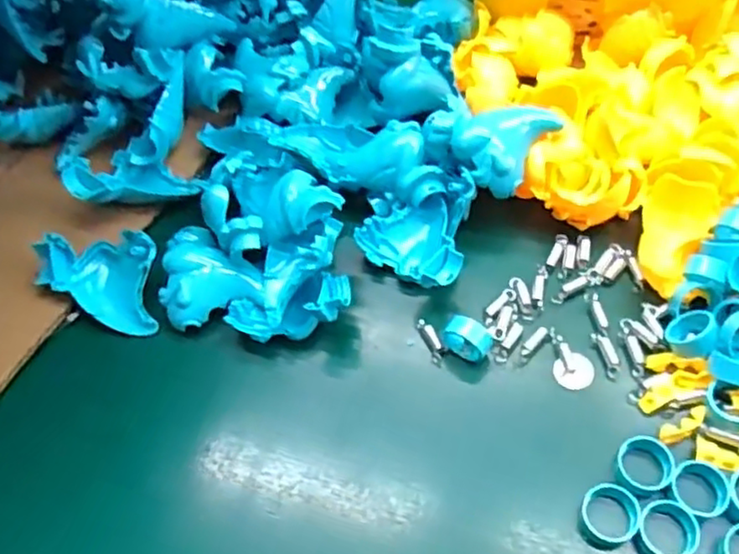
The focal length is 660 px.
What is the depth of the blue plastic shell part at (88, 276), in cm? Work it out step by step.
Opposite edges: (33, 248), (156, 248)
Physical span ≈ 7.1 cm
Span in pixels = 156 - 33 = 123 px
Distance from the camera = focal length × physical span / span in pixels = 660 × 7.1 / 123 = 38.1 cm
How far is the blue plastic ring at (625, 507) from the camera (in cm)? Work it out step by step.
Opposite edges: (609, 483), (609, 548)
Physical span ≈ 3.0 cm
Span in pixels = 548 - 483 = 65 px
Distance from the camera = focal length × physical span / span in pixels = 660 × 3.0 / 65 = 30.5 cm
